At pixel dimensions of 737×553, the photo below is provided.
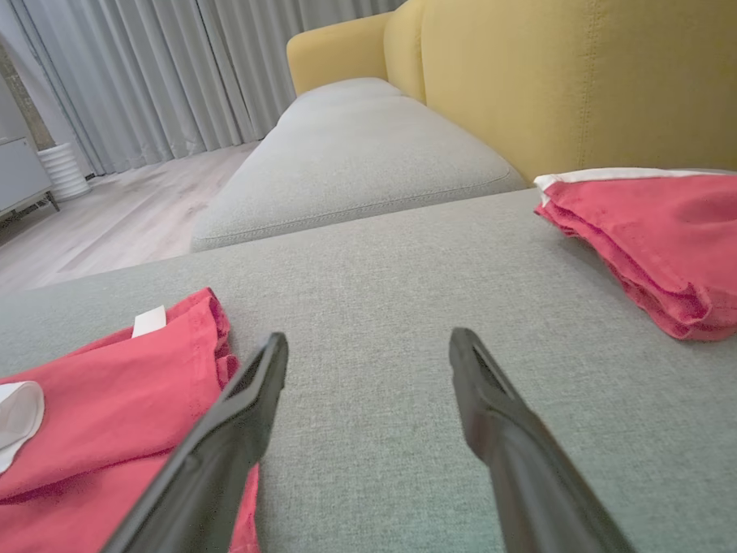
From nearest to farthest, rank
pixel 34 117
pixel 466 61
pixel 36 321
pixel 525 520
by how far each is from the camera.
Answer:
pixel 525 520, pixel 36 321, pixel 466 61, pixel 34 117

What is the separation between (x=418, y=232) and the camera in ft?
1.197

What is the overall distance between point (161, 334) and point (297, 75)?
9.002 feet

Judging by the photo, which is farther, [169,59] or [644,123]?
[169,59]

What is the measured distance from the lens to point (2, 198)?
7.277 ft

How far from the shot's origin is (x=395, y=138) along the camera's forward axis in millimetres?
807

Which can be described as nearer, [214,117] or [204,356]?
[204,356]

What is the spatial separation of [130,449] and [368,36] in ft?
9.046

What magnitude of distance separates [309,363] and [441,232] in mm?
183

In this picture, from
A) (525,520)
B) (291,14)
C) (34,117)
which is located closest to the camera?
(525,520)

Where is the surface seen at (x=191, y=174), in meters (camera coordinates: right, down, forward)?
(-1.239, -0.711, 2.843)

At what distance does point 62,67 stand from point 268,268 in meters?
4.044

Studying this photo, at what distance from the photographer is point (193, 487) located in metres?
0.063

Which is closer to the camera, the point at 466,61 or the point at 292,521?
the point at 292,521

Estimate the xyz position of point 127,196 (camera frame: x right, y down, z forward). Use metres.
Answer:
(-1.568, -0.517, 2.621)

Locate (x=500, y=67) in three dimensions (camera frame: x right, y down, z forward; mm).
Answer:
(228, -360, 724)

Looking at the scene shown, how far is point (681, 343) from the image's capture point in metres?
0.200

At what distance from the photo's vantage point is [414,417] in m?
0.187

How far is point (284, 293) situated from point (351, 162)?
0.456 meters

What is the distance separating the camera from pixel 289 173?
71.9cm

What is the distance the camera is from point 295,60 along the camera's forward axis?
2.596 m

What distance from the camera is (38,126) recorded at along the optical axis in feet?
9.178

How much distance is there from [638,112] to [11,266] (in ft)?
7.886
